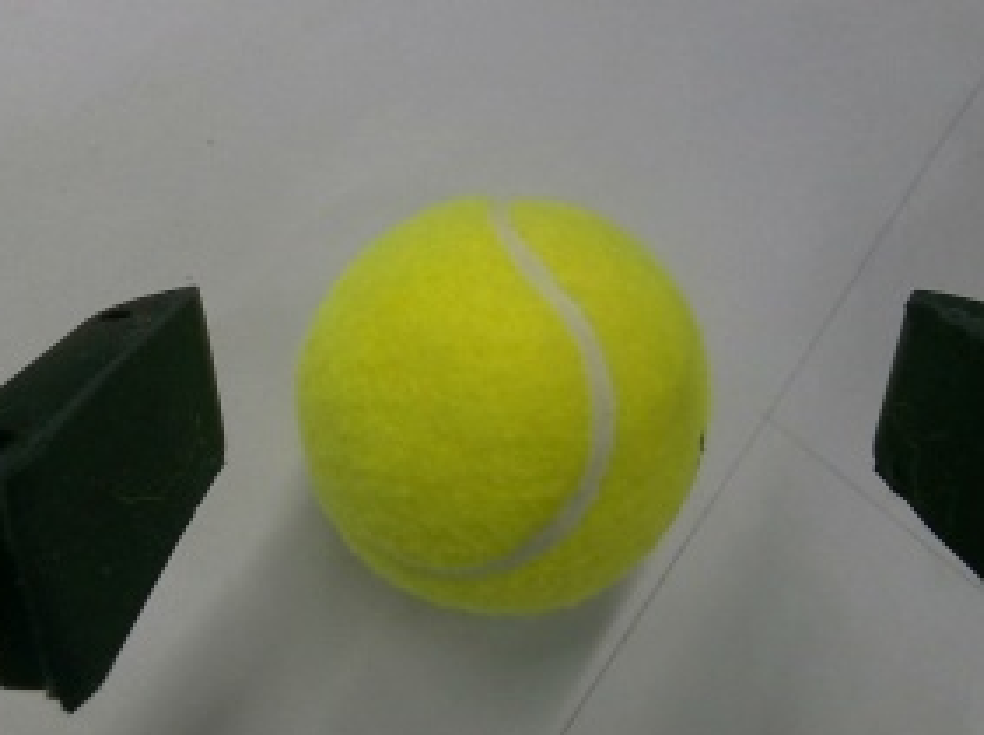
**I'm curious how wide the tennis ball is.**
59 mm

